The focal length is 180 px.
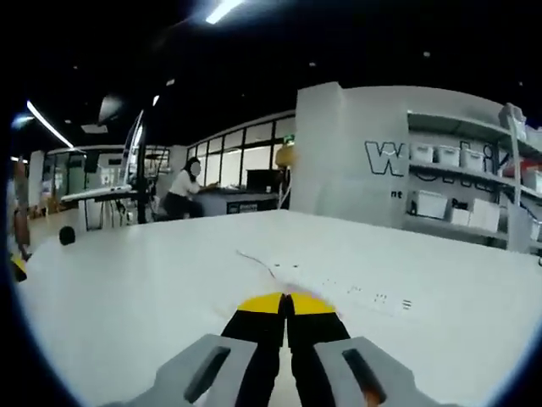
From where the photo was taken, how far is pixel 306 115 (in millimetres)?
2492

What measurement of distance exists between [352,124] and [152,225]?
8.678ft

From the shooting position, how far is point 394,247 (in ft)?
1.48

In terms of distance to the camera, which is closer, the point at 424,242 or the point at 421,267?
the point at 421,267

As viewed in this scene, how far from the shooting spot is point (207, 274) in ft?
0.86

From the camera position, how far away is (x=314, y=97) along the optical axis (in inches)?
93.63

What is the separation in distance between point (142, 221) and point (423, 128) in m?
2.77

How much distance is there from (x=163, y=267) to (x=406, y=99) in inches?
117.86

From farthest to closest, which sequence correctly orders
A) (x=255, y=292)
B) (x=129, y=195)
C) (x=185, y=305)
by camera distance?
1. (x=129, y=195)
2. (x=255, y=292)
3. (x=185, y=305)

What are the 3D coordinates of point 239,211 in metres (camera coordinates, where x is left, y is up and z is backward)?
(0.542, 0.001, -2.266)

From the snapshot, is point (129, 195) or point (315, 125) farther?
point (315, 125)

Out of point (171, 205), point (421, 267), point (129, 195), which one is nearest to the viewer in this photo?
point (421, 267)

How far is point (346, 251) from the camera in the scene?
41.5cm

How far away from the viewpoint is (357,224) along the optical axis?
2.544ft

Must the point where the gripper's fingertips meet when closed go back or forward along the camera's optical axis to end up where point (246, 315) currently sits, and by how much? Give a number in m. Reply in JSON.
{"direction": "back", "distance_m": 0.048}

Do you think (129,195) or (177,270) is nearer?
(177,270)

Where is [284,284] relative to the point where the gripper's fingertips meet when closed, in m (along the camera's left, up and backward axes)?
(0.006, -0.056, -0.132)

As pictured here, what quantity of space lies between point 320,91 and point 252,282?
9.583ft

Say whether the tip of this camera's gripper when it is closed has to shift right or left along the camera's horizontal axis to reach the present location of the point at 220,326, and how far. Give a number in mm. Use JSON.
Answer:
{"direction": "left", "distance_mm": 76}

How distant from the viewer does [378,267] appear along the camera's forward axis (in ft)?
1.05

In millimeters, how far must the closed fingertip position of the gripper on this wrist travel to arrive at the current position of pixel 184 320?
137

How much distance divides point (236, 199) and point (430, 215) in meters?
2.33

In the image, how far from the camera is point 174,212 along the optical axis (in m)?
2.21

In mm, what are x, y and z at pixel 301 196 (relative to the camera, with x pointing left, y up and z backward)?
(-304, 228, -2660)

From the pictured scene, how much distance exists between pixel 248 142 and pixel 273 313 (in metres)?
4.67

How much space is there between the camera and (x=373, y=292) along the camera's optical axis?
0.23 m

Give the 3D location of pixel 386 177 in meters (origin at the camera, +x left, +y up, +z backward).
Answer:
(-1.402, 0.453, -2.073)
